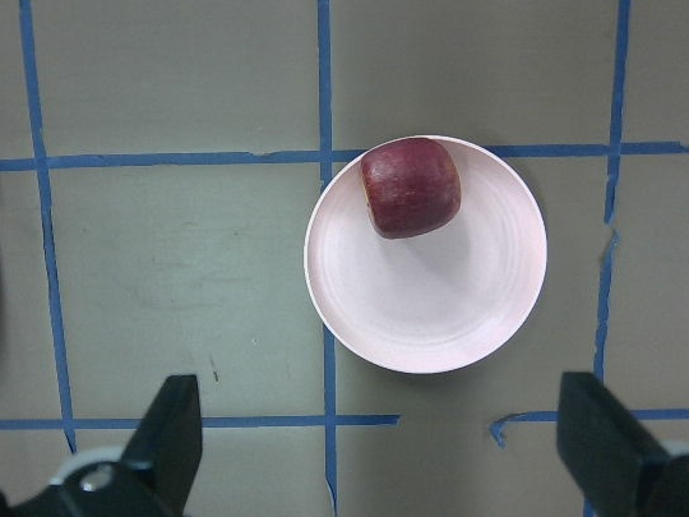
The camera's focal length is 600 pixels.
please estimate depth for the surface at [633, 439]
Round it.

4 inches

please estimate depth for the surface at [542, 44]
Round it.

19 inches

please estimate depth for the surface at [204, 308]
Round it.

20 inches

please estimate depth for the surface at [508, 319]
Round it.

20 inches

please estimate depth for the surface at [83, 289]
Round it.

20 inches

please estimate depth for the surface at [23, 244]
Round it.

20 inches

